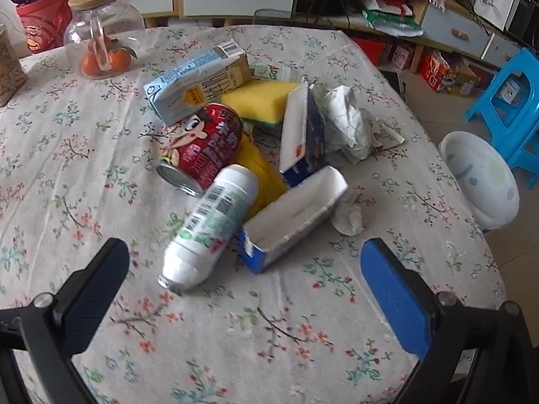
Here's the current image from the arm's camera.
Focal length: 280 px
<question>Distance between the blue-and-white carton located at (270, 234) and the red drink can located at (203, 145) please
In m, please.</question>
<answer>0.10</answer>
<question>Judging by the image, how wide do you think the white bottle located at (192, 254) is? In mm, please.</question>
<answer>36</answer>
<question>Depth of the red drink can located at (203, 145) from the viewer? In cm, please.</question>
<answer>24</answer>
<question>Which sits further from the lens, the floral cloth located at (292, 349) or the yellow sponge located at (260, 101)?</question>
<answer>yellow sponge</answer>
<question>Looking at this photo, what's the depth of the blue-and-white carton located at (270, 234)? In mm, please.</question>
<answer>182</answer>
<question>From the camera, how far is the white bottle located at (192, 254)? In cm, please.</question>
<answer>19</answer>
